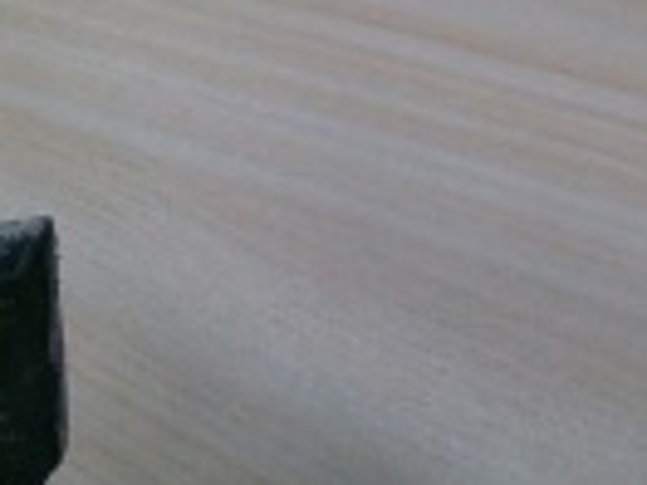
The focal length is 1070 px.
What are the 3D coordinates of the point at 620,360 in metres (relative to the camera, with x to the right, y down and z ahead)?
(0.037, 0.014, 0.130)

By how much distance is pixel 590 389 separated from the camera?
128 millimetres

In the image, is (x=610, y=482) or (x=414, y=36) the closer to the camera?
(x=610, y=482)

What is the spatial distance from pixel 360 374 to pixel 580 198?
39 mm

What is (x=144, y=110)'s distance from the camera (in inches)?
6.32

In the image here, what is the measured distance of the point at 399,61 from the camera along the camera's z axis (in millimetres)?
160

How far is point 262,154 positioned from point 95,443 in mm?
46

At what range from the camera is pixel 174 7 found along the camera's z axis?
0.172 metres

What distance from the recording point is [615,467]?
12.3 centimetres

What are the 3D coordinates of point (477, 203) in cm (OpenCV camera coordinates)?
(2.1, -0.5, 14.5)

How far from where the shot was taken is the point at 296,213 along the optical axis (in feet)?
0.482

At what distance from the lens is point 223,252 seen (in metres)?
0.145

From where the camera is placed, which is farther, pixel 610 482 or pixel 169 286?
pixel 169 286

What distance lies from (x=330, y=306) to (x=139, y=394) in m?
0.026

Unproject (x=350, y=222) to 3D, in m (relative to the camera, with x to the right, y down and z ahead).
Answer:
(0.004, -0.003, 0.145)

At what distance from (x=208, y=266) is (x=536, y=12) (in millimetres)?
65

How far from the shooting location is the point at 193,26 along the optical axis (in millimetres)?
169

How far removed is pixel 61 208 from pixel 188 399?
1.42 inches

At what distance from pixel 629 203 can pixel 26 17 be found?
0.100 m

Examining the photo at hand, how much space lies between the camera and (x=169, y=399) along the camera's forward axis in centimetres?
13.4
